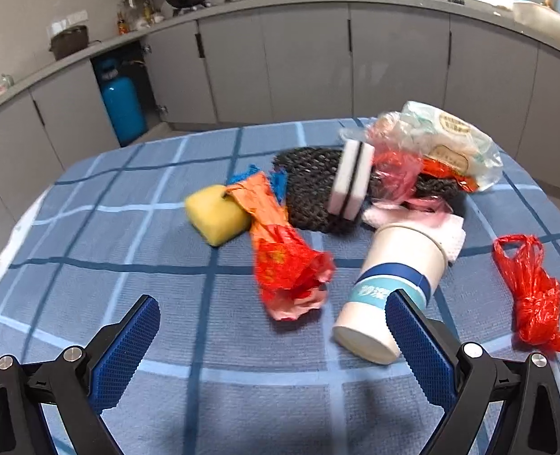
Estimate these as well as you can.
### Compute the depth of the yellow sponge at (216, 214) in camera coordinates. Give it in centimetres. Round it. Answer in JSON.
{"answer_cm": 28}

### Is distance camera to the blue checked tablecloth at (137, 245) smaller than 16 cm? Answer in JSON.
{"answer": false}

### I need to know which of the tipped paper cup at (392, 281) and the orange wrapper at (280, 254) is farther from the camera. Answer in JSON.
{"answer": "orange wrapper"}

